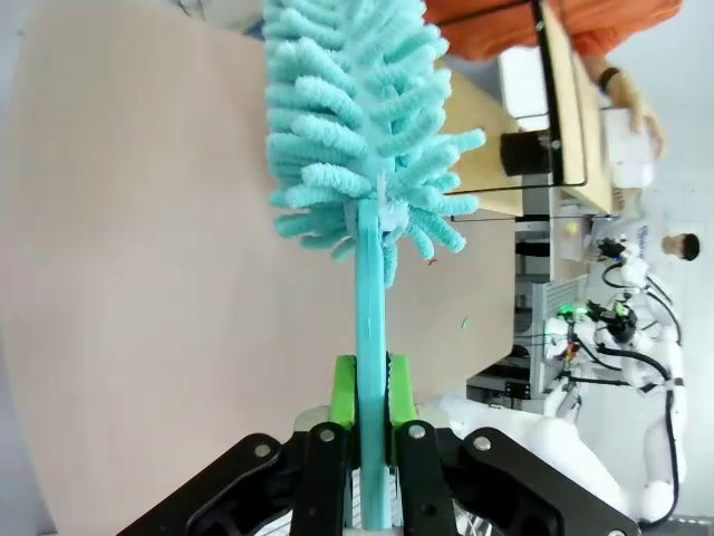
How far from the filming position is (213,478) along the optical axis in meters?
0.09

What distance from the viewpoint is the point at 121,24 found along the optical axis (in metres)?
0.33

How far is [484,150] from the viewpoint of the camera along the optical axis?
0.61 meters

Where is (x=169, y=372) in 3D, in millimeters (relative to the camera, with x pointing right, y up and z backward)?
(-209, -109, -408)

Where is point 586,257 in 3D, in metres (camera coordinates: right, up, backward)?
(1.532, 0.112, -2.411)

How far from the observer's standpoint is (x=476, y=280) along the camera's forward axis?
0.95 m

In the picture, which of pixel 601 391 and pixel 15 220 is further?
pixel 601 391

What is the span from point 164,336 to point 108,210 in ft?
0.48

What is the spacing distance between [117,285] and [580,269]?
2.56 metres

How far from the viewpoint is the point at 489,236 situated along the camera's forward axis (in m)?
1.00

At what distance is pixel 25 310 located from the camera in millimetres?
288

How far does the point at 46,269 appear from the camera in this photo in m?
0.30

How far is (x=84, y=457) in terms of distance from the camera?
12.79 inches

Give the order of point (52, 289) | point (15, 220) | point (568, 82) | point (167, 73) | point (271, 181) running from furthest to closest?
point (271, 181)
point (167, 73)
point (568, 82)
point (52, 289)
point (15, 220)

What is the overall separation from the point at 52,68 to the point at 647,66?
3.40 m

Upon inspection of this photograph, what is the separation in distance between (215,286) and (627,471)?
4.34 meters

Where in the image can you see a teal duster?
[357, 134]

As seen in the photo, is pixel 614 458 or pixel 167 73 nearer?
pixel 167 73
